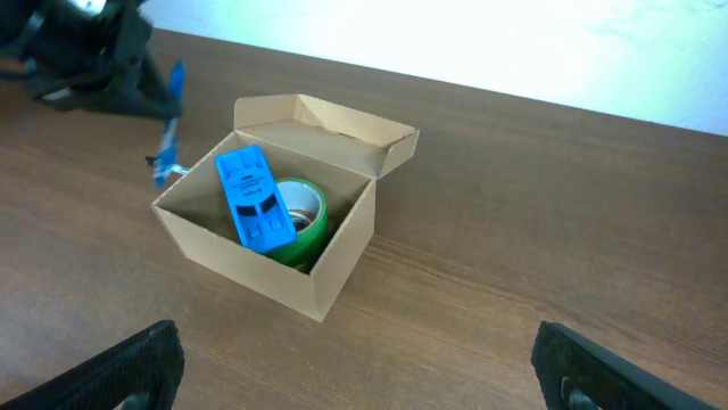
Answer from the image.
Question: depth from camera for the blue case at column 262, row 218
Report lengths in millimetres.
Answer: 375

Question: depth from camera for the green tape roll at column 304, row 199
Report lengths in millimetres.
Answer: 431

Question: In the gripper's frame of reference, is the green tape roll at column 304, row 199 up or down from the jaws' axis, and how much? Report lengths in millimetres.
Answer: down 104

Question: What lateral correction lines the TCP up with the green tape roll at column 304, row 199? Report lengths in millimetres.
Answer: left 68

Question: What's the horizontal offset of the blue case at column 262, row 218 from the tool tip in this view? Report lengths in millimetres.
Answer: left 102

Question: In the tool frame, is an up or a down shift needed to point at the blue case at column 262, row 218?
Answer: down

